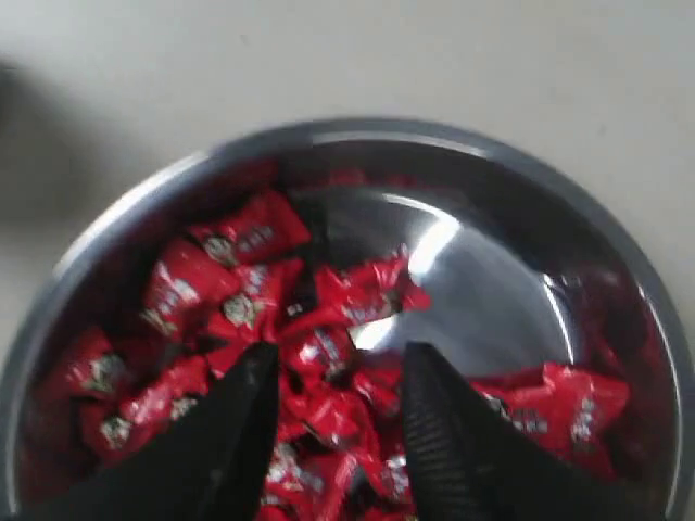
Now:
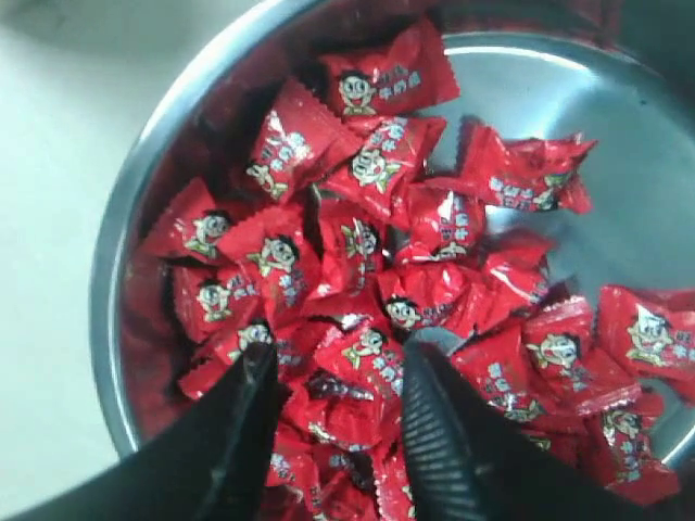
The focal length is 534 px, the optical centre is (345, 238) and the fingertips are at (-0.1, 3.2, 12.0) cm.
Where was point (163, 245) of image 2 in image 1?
[61, 387]
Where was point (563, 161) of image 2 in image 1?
[390, 278]
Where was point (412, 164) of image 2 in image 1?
[274, 303]
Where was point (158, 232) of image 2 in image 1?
[56, 375]
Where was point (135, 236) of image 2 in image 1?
[37, 373]
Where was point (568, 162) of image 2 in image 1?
[394, 278]
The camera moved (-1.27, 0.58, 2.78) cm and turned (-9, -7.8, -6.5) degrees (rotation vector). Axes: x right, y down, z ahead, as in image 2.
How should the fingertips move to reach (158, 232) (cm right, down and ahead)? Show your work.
Match in image 1: (56, 375)
Lens distortion: small, but the shift is too small to rely on once the turn is undone
Depth ≈ 15.8 cm
Right of the camera = (x - centre x) × depth / focal length = (158 - 345) × 15.8 / 534 = -5.5 cm
Down from the camera = (y - centre y) × depth / focal length = (232 - 238) × 15.8 / 534 = -0.2 cm
Offset = (right, down, depth) - fingertips = (-5.5, -0.2, 15.8) - (-0.1, 3.2, 12.0) = (-5.4, -3.4, 3.8) cm
If I closed now, would that point be between the fingertips? no
